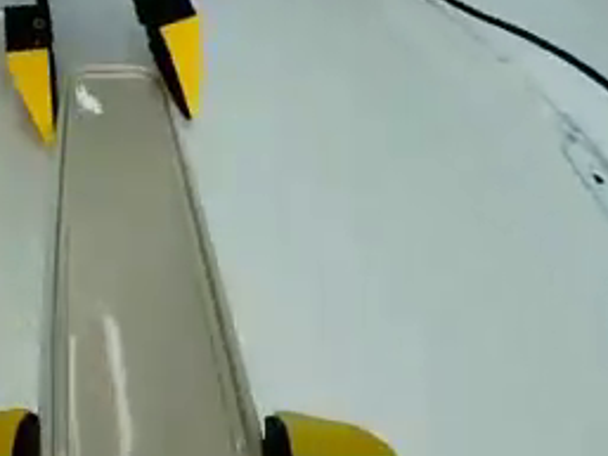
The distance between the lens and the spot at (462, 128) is 30.8 centimetres.
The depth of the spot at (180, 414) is 11.9 centimetres.
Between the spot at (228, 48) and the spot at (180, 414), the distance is 23.9 centimetres.
